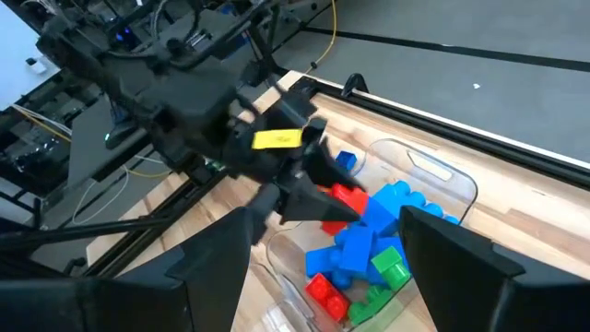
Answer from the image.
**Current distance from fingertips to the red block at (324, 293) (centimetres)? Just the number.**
33

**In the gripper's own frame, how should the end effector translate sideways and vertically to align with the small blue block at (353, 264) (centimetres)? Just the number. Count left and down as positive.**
-6, 20

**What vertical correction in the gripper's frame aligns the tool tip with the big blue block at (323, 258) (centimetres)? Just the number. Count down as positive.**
23

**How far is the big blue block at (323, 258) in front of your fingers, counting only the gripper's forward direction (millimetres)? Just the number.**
277

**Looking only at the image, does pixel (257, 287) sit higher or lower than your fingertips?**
lower

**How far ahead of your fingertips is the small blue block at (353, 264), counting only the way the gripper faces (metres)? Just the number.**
0.23

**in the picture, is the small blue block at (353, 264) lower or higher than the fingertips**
lower

